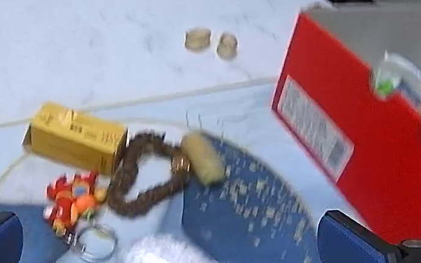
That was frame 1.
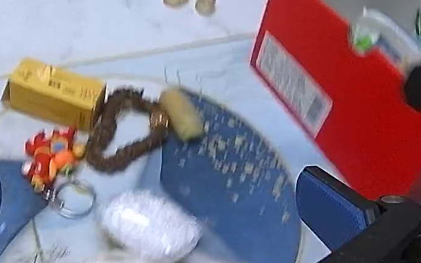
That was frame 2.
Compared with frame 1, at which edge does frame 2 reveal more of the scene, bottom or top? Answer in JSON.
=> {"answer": "bottom"}
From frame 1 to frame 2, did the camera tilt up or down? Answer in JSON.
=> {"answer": "down"}
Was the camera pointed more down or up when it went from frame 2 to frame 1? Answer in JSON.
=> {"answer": "up"}
